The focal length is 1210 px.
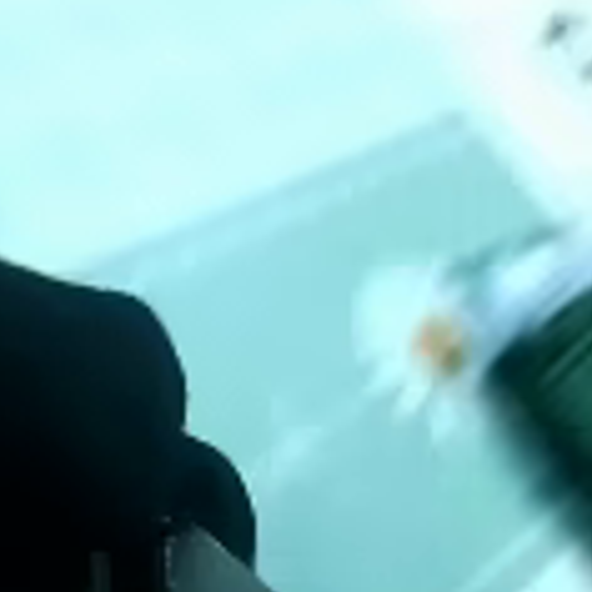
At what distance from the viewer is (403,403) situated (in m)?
0.670

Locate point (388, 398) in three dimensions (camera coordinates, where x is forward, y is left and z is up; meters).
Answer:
(0.665, -0.050, -0.056)

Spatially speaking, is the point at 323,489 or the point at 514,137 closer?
the point at 323,489

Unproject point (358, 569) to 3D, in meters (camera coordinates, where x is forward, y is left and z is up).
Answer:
(0.598, -0.031, -0.136)

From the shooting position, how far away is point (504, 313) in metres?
0.753

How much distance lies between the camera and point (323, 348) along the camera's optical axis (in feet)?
2.150

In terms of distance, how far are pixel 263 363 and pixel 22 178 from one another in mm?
155

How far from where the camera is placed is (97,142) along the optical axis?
2.083 feet

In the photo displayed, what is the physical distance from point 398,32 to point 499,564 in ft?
1.237

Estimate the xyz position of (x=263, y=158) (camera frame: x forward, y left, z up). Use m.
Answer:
(0.703, 0.019, 0.079)

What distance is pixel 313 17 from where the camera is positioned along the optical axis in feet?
2.618

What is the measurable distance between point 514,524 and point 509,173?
0.861 ft

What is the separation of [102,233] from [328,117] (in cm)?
20.4

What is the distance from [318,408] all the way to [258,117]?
18.8 cm

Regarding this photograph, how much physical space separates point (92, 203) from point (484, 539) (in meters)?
0.274

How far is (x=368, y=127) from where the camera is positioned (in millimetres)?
773

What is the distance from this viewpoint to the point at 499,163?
83.1cm

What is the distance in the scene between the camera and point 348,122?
763 millimetres

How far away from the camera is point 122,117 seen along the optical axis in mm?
655
